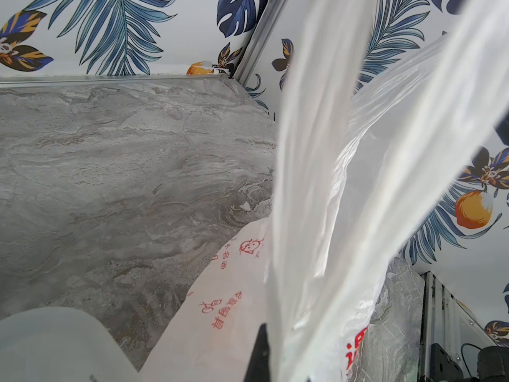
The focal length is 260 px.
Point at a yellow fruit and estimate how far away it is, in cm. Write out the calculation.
Position in the image: (475, 203)
Edges: (474, 191), (474, 228)
Span in pixels = 228 − 191 = 37 px
Real span ≈ 8.3 cm
Depth = focal length × real span ÷ span in pixels = 260 × 8.3 ÷ 37 = 58.3 cm
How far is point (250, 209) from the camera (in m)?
0.453
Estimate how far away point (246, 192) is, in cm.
47.1
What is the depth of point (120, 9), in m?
0.406
